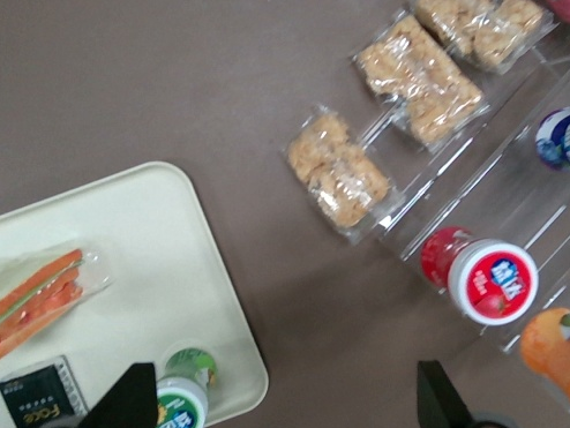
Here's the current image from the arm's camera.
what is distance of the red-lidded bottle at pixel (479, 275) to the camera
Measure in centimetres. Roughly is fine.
27cm or so.
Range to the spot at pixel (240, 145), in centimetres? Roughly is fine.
Close to 43cm.
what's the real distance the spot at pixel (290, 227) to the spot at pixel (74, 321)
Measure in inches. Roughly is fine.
Just about 9in.
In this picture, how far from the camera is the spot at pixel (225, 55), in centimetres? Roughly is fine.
Depth: 42cm.
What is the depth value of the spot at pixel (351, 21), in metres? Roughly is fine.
0.42m or so.
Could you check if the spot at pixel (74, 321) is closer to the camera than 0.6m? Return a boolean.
true
